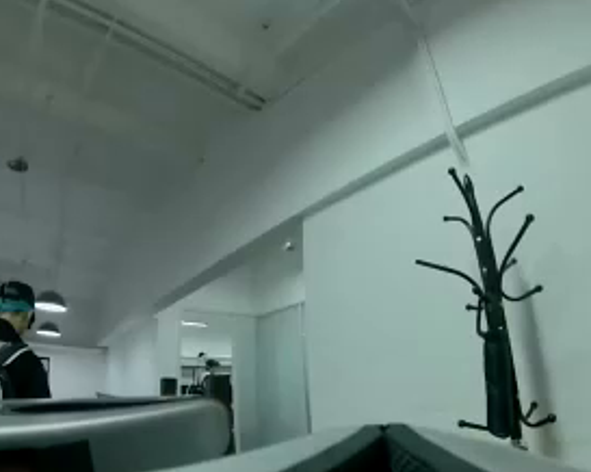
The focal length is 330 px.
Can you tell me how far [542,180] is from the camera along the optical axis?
3.220ft

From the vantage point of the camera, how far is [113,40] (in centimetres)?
235.6

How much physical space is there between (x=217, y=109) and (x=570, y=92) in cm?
309.7

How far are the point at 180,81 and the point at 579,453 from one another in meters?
3.71

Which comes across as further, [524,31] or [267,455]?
[524,31]

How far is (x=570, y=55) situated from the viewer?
92.9 cm

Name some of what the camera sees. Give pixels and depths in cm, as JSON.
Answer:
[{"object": "dark folded umbrella", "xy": [503, 366], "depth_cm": 63.5}]

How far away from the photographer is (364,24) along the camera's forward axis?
2.17m

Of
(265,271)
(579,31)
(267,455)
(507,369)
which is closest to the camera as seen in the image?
(267,455)

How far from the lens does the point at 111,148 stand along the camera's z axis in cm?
386.6

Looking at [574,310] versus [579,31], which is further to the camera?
[579,31]

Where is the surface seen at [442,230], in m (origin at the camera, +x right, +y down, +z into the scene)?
(0.619, -0.029, 1.289)

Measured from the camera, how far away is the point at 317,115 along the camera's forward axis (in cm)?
228.6

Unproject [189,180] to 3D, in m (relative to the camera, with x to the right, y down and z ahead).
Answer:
(-1.366, -0.703, 4.275)

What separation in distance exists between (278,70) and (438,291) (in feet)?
7.75

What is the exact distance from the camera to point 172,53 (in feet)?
8.33

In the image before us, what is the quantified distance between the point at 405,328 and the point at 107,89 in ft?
11.23

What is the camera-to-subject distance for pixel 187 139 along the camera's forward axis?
3.77 m
